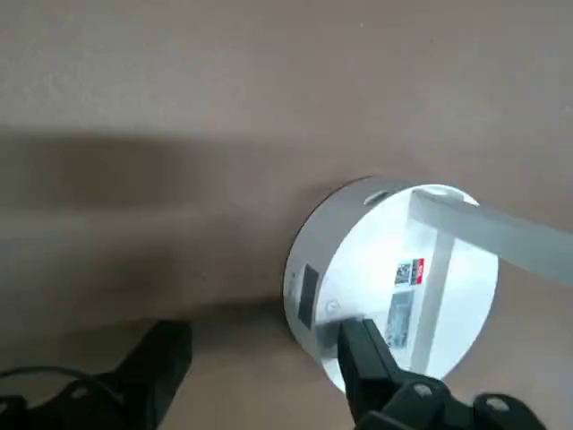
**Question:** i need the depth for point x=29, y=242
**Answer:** In this image, the depth of point x=29, y=242 is roughly 13.3 centimetres.

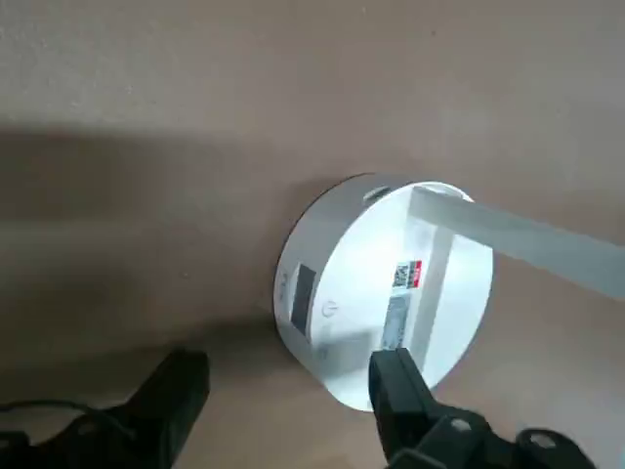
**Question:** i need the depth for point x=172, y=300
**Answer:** In this image, the depth of point x=172, y=300 is roughly 15.8 centimetres.

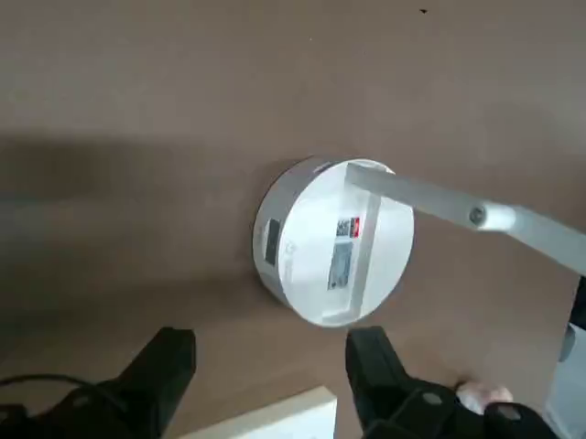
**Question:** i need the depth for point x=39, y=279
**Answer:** In this image, the depth of point x=39, y=279 is roughly 18.0 centimetres.

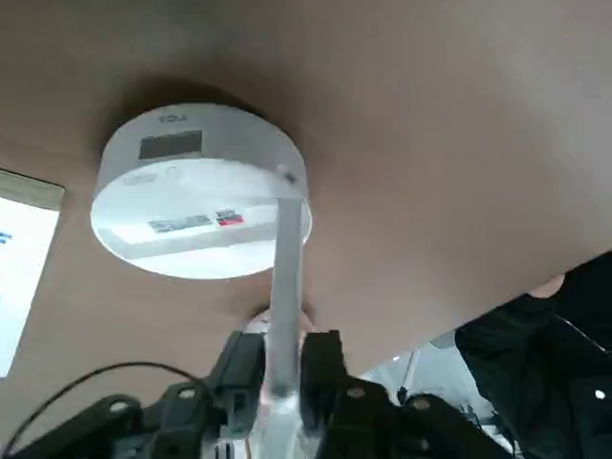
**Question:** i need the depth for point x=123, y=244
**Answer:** In this image, the depth of point x=123, y=244 is roughly 20.5 centimetres.

